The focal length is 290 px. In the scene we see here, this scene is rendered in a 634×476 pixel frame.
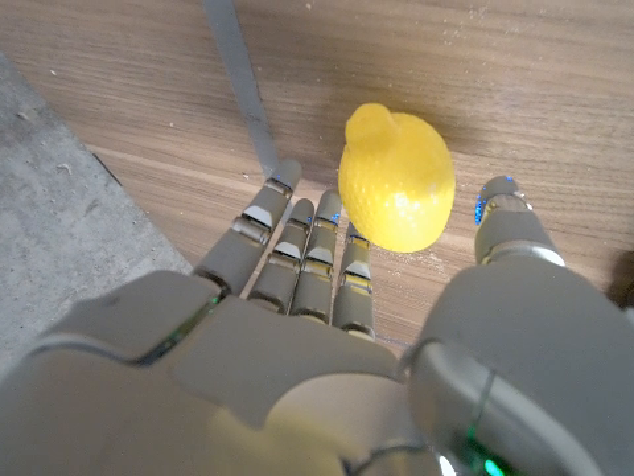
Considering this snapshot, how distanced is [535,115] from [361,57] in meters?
0.08

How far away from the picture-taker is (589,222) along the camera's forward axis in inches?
6.22

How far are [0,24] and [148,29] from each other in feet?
0.43

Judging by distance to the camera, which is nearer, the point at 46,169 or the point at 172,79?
the point at 172,79

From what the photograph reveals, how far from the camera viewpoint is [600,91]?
11.3 centimetres

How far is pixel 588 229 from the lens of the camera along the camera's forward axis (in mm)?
161

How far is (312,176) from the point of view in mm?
218

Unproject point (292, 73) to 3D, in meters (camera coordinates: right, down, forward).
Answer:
(-0.012, -0.081, 0.162)

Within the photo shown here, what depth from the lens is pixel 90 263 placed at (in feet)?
1.13

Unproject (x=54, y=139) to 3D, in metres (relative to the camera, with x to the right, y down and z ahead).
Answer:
(-0.239, -0.083, 0.291)

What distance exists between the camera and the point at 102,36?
19.5cm

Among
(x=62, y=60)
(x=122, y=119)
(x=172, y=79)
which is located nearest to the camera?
(x=172, y=79)

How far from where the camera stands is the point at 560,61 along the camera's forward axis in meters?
0.11

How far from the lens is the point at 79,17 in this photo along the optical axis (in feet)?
0.62

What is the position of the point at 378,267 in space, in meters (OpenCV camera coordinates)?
(0.061, 0.027, 0.282)

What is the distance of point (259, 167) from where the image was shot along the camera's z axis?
23.4cm

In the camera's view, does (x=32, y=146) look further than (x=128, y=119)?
Yes

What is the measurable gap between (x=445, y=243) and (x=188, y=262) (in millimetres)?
401

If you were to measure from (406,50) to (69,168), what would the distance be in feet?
1.08

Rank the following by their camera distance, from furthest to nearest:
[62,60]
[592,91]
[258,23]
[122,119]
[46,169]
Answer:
1. [46,169]
2. [122,119]
3. [62,60]
4. [258,23]
5. [592,91]

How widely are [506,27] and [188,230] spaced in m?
0.36

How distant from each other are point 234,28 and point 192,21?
25 millimetres

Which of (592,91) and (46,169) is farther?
(46,169)
